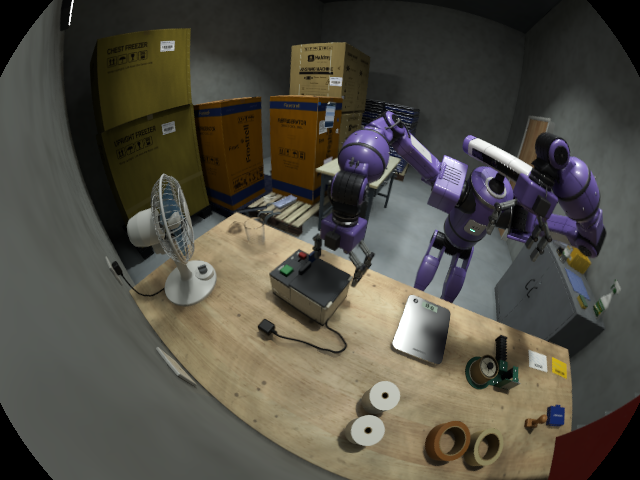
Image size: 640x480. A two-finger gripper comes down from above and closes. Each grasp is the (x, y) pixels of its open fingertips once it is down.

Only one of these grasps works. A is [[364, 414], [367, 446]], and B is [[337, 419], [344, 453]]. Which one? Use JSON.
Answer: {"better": "A", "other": "slips"}

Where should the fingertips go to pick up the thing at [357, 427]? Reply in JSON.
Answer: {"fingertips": [[363, 412], [364, 448]]}

